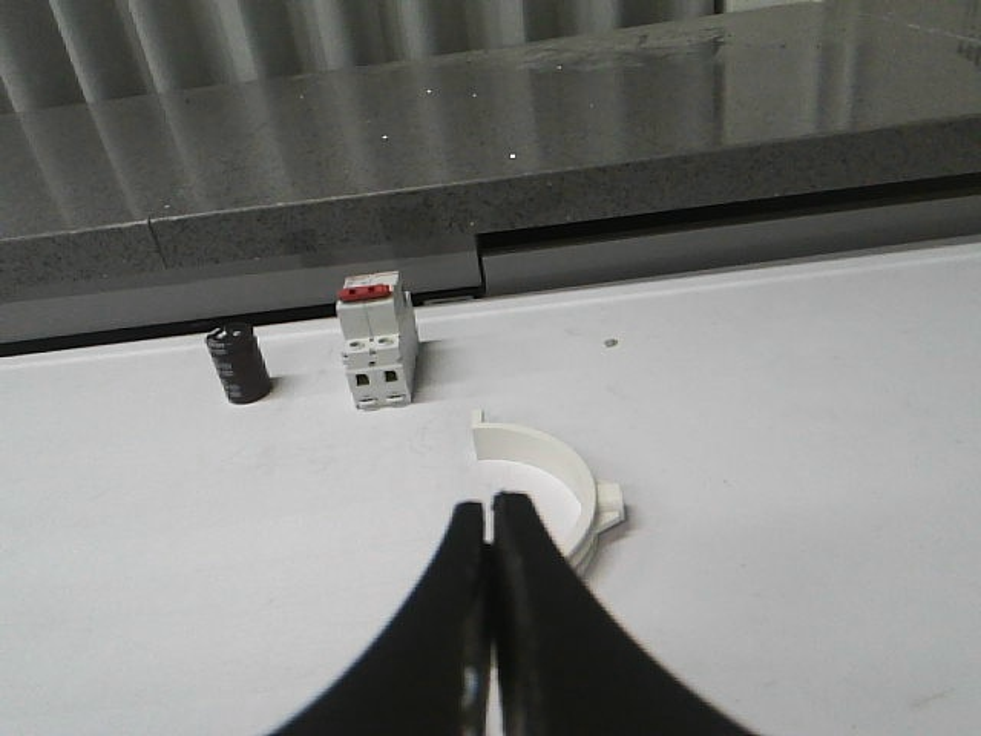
(1) real length of the red switch? Use metres.
Solution: approx. 0.085 m
(2) Does the black cylinder measure less than 0.045 m from side to side?
Solution: yes
(3) The black cylinder — depth? Use metres.
Solution: approx. 0.484 m
(4) Need the black cylinder's length. Use metres.
Solution: approx. 0.054 m
